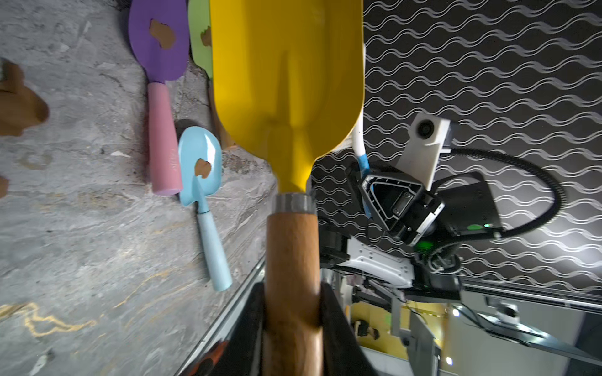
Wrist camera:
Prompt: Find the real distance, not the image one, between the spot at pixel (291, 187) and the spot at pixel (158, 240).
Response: 204 millimetres

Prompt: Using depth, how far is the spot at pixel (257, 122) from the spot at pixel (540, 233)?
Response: 890 millimetres

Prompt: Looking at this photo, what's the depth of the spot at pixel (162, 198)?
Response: 228 millimetres

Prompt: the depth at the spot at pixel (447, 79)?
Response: 594 millimetres

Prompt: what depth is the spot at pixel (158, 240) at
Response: 224 millimetres

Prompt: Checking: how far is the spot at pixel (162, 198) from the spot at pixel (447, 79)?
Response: 735 millimetres

